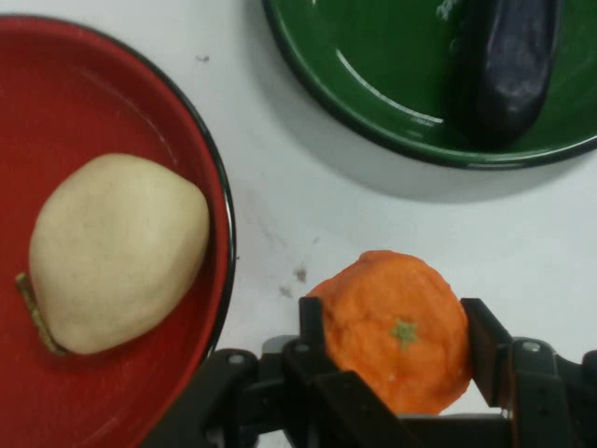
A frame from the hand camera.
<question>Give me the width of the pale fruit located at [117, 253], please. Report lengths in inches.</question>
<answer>2.7 in</answer>
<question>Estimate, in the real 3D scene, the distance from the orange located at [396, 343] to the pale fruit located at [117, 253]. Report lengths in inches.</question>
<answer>4.8 in</answer>
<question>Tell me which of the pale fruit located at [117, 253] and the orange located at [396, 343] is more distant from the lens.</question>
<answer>the pale fruit</answer>
